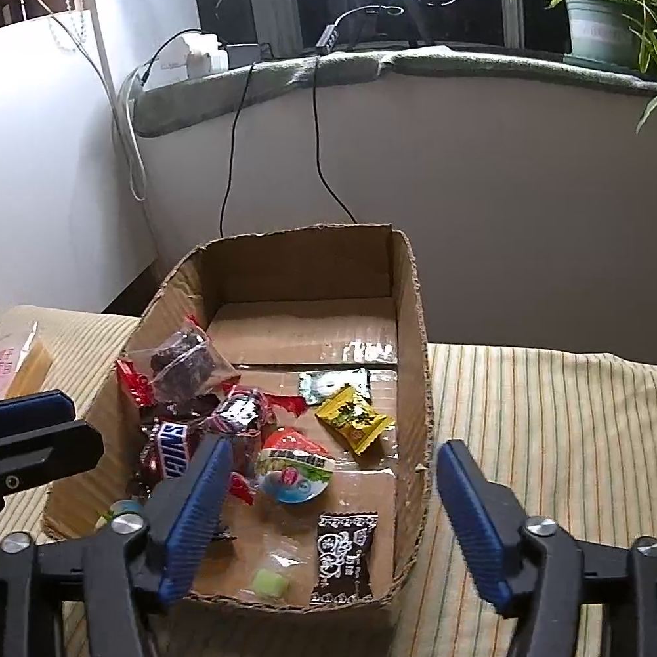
The horizontal direction the wrapped sandwich cake must move in the image to reach the dark wrapped sweet is right.
For the dark wrapped sweet versus the yellow candy in the camera frame, the vertical direction is down.
the dark wrapped sweet is the destination; in depth from the camera, the wrapped sandwich cake goes closer
The photo shows the wrapped sandwich cake, relative to the yellow candy, on the left.
Carrying the wrapped sandwich cake to the jelly cup means a horizontal move to the right in the frame.
The vertical direction in the picture that takes the wrapped sandwich cake to the dark wrapped sweet is down.
In image terms, the vertical direction the wrapped sandwich cake must move to reach the jelly cup is down.
